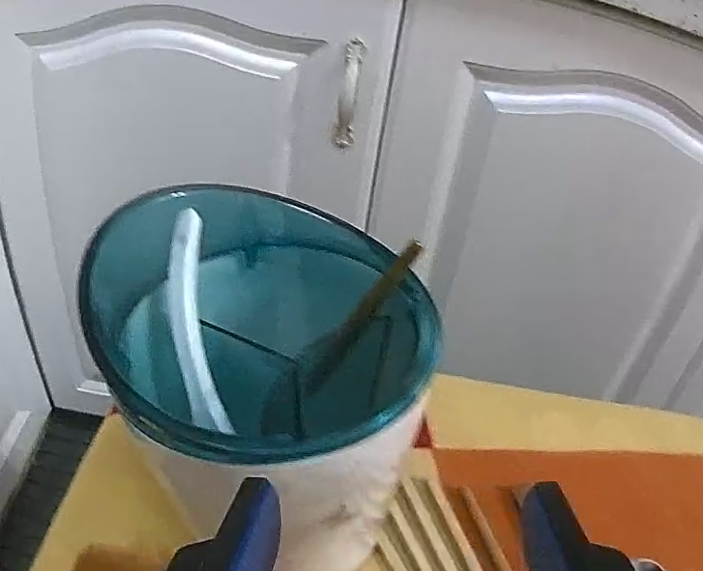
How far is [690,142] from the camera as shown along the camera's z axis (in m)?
0.526

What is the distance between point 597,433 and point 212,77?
456mm

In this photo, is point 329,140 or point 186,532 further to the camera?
point 329,140

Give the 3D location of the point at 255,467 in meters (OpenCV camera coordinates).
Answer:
(-0.027, 0.050, 0.160)

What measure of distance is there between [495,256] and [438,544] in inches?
16.47

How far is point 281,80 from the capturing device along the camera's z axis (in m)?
0.539

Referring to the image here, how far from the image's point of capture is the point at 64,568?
0.761 ft

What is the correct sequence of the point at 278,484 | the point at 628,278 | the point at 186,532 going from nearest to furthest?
the point at 278,484 < the point at 186,532 < the point at 628,278

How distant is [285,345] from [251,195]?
66mm

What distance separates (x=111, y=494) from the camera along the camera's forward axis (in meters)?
0.270

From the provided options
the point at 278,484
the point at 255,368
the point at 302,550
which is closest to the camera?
the point at 278,484

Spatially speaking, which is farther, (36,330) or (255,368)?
(36,330)

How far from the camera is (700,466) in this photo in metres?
0.320

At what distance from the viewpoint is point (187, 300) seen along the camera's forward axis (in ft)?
0.722

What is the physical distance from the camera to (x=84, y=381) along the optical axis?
820 millimetres

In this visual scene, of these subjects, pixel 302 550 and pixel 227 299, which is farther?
pixel 227 299

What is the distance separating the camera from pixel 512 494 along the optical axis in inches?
11.56

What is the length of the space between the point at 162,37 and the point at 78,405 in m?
0.582

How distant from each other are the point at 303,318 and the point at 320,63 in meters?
0.350

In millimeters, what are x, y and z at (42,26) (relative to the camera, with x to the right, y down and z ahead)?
(-318, -272, 512)

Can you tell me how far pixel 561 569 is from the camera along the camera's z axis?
87 mm

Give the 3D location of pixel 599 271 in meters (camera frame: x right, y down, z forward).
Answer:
(0.276, -0.020, 0.629)

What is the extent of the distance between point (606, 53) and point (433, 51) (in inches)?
6.33
